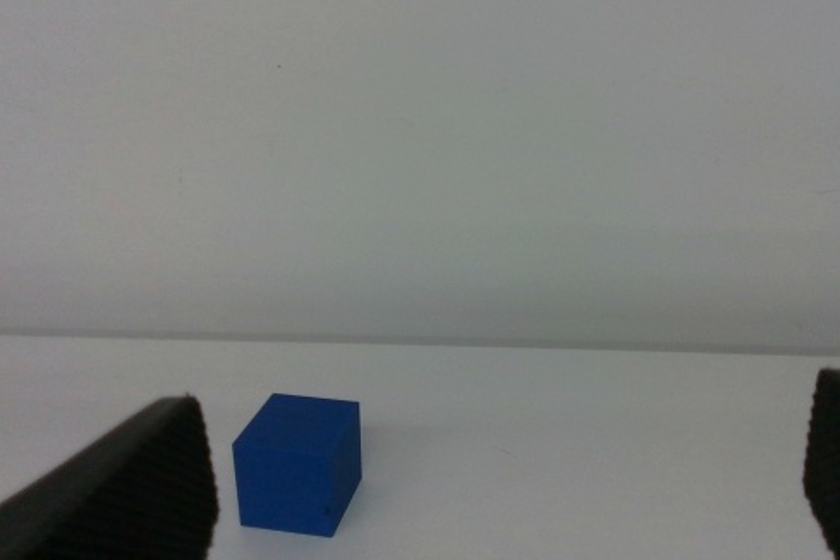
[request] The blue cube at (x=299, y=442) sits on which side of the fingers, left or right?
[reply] Left, judging by the image.
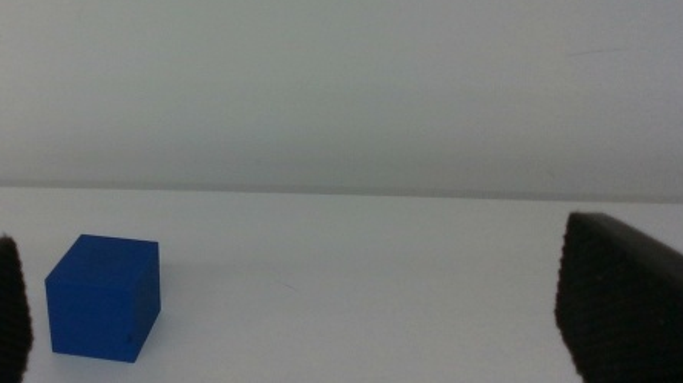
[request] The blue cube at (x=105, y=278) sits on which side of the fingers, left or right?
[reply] Left, judging by the image.
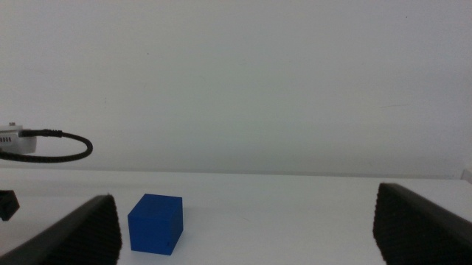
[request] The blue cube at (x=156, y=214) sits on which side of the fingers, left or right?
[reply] Left, judging by the image.
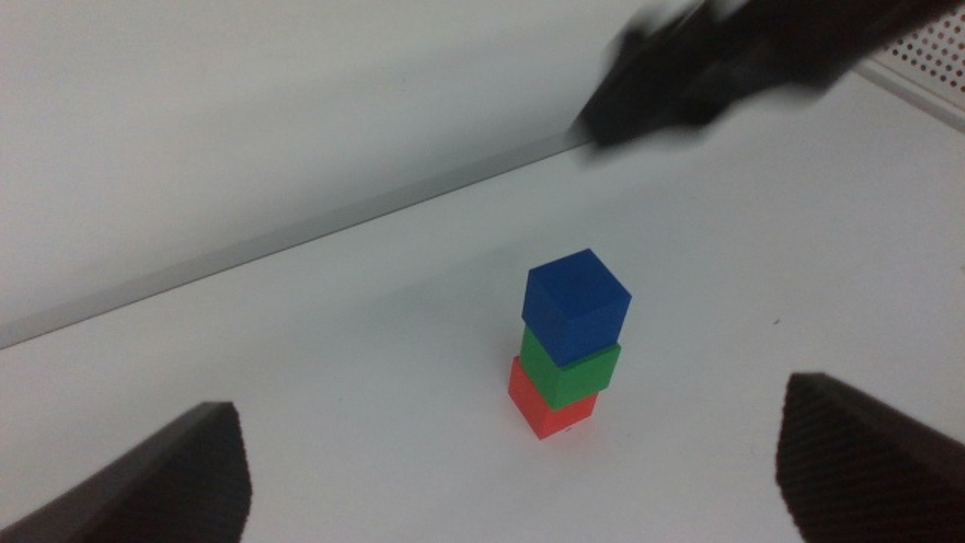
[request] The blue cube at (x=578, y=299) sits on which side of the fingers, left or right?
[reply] Right, judging by the image.
